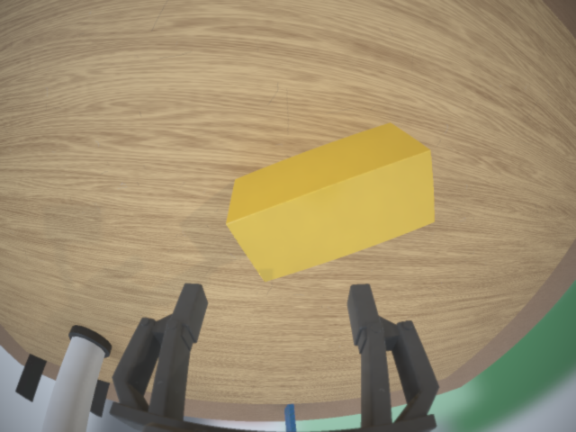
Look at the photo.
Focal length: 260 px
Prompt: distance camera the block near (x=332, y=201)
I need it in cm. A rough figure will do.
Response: about 16 centimeters

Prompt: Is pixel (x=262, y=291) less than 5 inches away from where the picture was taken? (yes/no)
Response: no

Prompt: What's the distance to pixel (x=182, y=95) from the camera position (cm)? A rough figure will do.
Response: about 17 centimeters

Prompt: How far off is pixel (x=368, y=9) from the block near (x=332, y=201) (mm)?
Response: about 144 millimeters

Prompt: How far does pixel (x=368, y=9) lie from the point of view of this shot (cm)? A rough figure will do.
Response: about 14 centimeters

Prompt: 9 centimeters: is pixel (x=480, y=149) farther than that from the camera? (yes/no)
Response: yes

